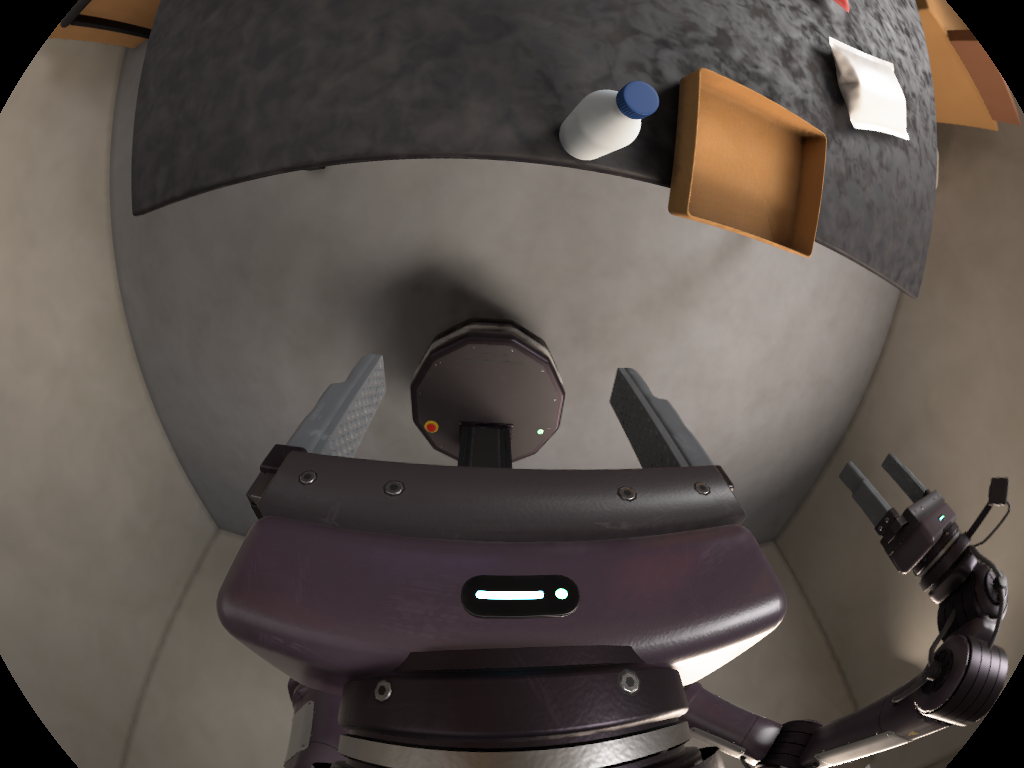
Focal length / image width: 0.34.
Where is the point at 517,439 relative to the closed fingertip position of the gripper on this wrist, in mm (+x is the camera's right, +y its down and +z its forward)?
(25, 195, 1040)

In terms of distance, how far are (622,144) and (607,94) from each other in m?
0.057

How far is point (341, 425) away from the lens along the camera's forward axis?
4.25 inches

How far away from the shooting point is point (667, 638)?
4.2cm

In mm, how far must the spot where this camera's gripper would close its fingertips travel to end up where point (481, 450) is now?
913

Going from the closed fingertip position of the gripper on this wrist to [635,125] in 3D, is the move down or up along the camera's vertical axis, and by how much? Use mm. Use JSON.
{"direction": "up", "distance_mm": 237}

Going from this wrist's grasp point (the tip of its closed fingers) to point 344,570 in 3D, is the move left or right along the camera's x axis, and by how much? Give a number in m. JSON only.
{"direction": "left", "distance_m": 0.023}

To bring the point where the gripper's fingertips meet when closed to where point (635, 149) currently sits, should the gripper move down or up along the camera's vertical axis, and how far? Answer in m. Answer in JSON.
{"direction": "up", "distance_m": 0.315}

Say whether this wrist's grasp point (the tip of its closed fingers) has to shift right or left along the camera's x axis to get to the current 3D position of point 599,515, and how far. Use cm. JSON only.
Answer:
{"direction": "right", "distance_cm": 2.3}

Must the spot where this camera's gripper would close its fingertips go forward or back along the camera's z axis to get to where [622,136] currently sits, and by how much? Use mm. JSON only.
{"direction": "forward", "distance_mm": 99}

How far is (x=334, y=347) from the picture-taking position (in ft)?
4.198

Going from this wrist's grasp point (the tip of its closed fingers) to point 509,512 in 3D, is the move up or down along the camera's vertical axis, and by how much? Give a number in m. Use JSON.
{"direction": "down", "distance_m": 0.028}

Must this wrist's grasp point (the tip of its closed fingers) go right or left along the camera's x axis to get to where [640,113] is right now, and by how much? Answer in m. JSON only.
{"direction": "right", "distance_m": 0.107}

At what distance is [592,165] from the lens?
1.288ft

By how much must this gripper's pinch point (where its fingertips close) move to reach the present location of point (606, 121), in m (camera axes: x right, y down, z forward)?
(0.091, -0.237, 0.083)

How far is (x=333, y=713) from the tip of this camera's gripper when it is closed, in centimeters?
41.4

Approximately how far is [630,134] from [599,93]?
51 millimetres

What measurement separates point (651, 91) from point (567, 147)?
7.19 inches

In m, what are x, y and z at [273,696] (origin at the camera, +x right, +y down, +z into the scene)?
(-1.331, 1.744, 1.046)

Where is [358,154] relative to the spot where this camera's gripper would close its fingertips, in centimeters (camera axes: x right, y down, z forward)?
(-20.1, -30.6, 20.3)
